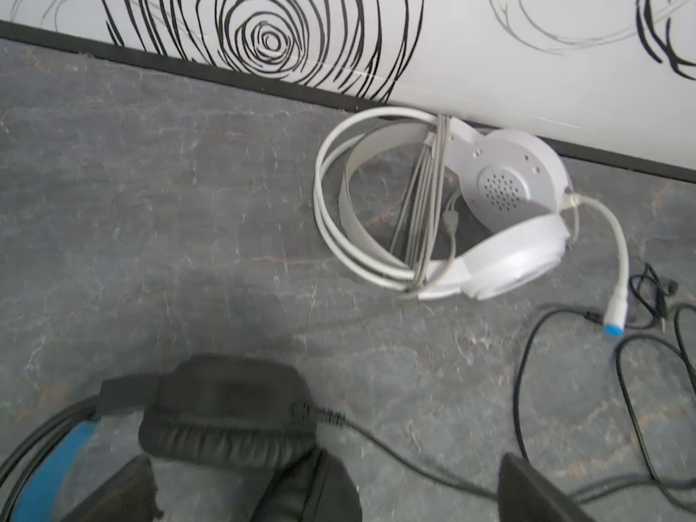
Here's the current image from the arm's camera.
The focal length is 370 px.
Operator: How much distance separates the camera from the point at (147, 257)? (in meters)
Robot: 0.291 meters
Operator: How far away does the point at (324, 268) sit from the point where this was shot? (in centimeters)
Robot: 33.0 centimeters
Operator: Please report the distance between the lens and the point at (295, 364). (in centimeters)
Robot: 29.5 centimeters
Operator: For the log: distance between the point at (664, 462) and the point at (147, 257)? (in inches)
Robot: 19.7 inches
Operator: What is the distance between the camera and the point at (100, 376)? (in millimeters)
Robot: 255 millimeters
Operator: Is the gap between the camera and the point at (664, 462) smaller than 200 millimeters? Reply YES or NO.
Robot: NO
